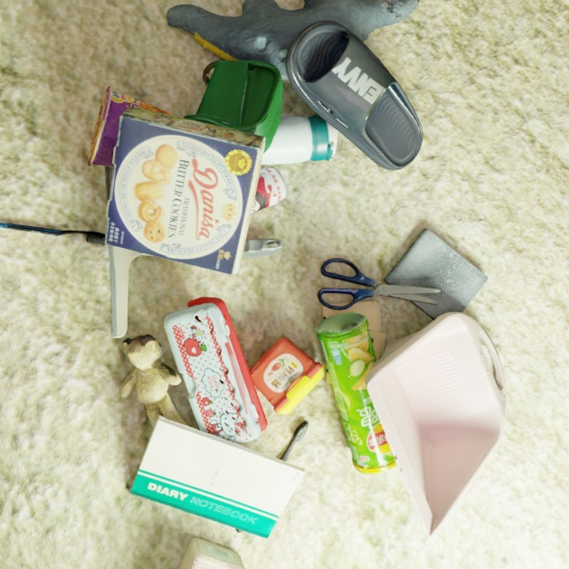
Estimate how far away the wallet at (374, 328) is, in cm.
118.0
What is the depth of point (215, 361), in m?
1.07
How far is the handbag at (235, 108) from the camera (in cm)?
109.4
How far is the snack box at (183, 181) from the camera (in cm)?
105.8
